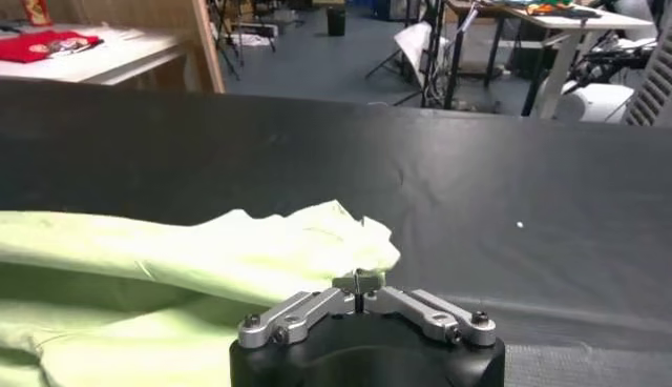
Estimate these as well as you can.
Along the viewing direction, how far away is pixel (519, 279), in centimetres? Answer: 28.2 centimetres
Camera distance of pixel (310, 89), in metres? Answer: 3.096 metres
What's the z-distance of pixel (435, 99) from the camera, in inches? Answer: 89.4 inches
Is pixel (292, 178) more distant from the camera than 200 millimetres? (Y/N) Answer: Y
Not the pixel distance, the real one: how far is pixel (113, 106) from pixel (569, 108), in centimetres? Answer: 265.8 centimetres
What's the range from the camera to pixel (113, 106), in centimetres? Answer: 59.3 centimetres
